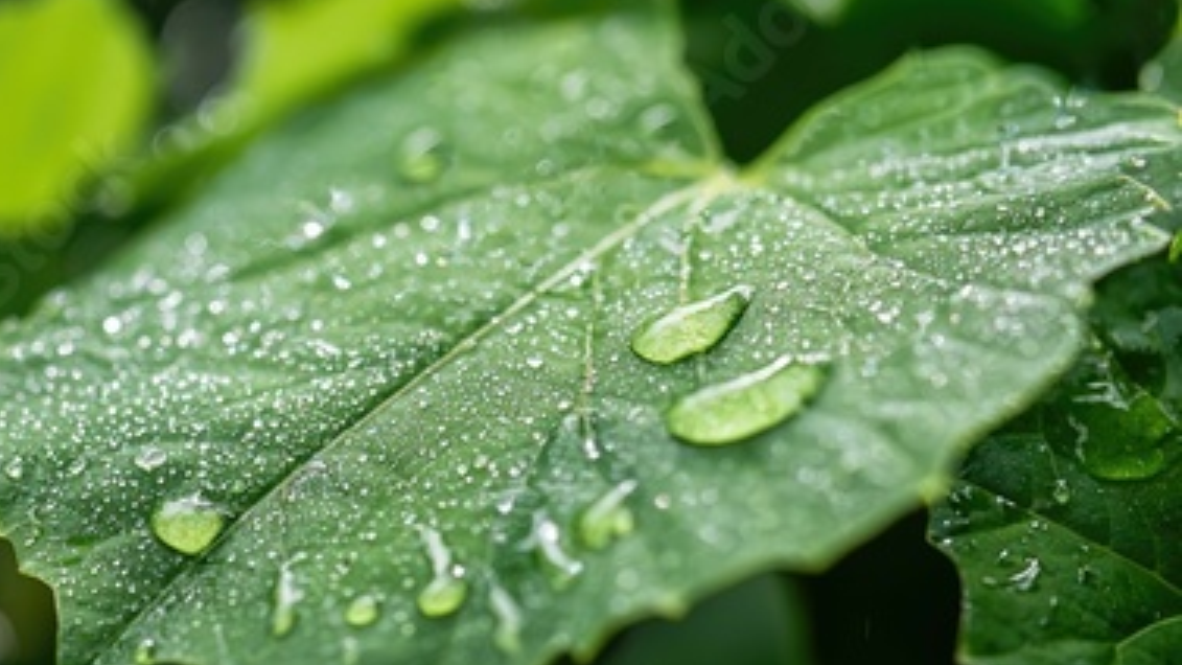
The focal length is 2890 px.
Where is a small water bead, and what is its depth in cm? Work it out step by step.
Pixel: (747, 403)
Edge pixels: (672, 431), (826, 371)
Size in the image = sqrt((826 - 672)^2 + (431 - 371)^2) = 165 px
True size ≈ 1.0 cm
Depth = focal length * true size / size in the image = 2890 * 1.0 / 165 = 17.5 cm
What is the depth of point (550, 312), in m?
0.20
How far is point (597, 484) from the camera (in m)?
0.17
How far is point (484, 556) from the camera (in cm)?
17.4
